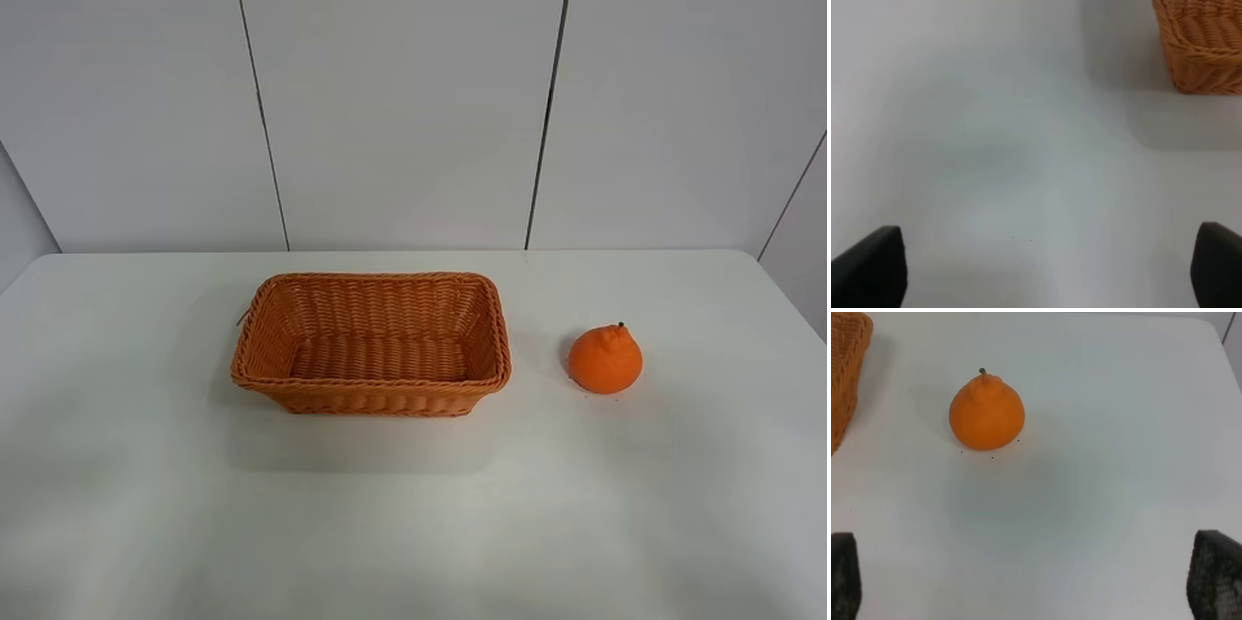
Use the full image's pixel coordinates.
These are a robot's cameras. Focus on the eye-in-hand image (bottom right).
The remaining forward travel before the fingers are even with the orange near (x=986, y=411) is 34.7 cm.
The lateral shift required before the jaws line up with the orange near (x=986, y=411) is 1.8 cm to the left.
